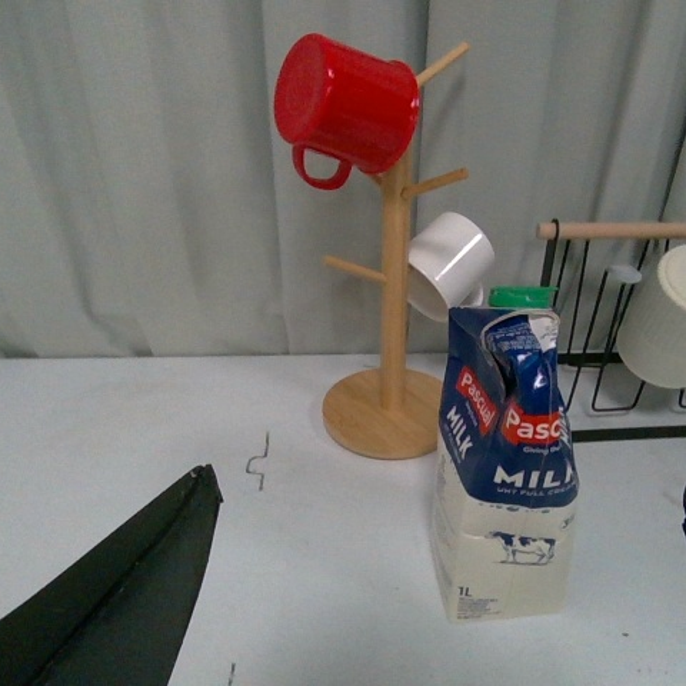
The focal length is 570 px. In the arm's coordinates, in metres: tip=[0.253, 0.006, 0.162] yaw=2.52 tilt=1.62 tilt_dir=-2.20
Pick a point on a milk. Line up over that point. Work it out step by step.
Milk: pixel (508, 485)
Spot straight below the gripper: below the picture
Offset right in the picture ≈ 0.057 m
Offset up in the picture ≈ 0.140 m
Picture right, in the arm's axes = (cos(yaw), sin(yaw)) = (cos(2.52), sin(2.52)) = (-0.813, 0.582)
Picture up, in the arm's axes = (-sin(yaw), cos(yaw)) = (-0.582, -0.813)
Move = offset right × picture right + offset up × picture up = 0.057 × (-0.813, 0.582) + 0.140 × (-0.582, -0.813) = (-0.128, -0.081) m
Goal = tip + move = (0.253, 0.006) + (-0.128, -0.081) = (0.125, -0.075) m
Length of the move = √((-0.128)² + (-0.081)²) = 0.151 m
Lined up to begin with (within 0.02 m)? 0.151 ≥ 0.02, so no
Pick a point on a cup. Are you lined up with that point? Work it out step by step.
Cup: pixel (346, 103)
Spot straight below the gripper: below the picture
Offset right in the picture ≈ -0.033 m
Offset up in the picture ≈ 0.283 m
Picture right, in the arm's axes = (cos(yaw), sin(yaw)) = (cos(2.52), sin(2.52)) = (-0.813, 0.582)
Picture up, in the arm's axes = (-sin(yaw), cos(yaw)) = (-0.582, -0.813)
Move = offset right × picture right + offset up × picture up = -0.033 × (-0.813, 0.582) + 0.283 × (-0.582, -0.813) = (-0.138, -0.249) m
Goal = tip + move = (0.253, 0.006) + (-0.138, -0.249) = (0.115, -0.243) m
Length of the move = √((-0.138)² + (-0.249)²) = 0.285 m
Lined up (within 0.02 m)? 0.285 ≥ 0.02, so no
